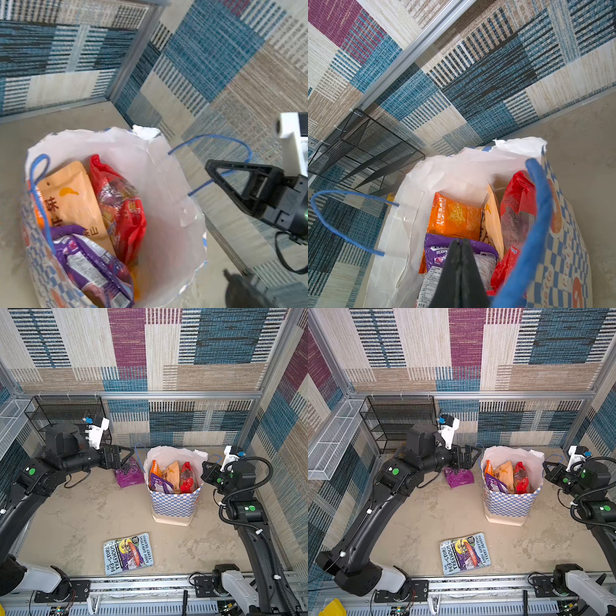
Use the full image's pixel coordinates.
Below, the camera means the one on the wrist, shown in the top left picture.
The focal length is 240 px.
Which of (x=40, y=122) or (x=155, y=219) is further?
(x=40, y=122)

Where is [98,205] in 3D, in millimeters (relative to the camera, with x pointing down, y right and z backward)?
(90, -107, -442)

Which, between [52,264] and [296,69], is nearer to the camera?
[52,264]

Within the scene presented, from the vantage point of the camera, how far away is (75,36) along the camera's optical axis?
61.7cm

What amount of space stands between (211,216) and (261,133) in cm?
30.2

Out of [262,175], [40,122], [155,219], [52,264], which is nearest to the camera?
[52,264]

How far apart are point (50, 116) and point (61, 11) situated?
0.284m

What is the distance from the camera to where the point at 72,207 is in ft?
1.392

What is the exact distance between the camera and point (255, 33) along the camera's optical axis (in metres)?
0.631

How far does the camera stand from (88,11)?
23.18 inches

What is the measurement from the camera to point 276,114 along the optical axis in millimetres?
657

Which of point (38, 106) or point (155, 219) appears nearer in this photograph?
point (155, 219)

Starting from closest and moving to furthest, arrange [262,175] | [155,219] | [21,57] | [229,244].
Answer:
1. [262,175]
2. [155,219]
3. [21,57]
4. [229,244]

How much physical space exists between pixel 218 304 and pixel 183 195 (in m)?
0.401

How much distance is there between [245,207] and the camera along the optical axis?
1.140 feet

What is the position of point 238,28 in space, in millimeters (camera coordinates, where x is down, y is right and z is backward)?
(-291, 198, -648)

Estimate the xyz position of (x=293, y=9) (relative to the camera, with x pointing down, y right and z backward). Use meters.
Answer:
(-0.288, 0.286, -0.580)

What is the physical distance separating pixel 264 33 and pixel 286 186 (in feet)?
1.422

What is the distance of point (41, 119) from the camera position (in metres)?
0.672

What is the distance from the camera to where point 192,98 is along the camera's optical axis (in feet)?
2.523

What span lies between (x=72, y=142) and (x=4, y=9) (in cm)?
29.9

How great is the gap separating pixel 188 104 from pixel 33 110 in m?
0.482

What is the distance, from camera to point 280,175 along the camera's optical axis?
1.126 feet
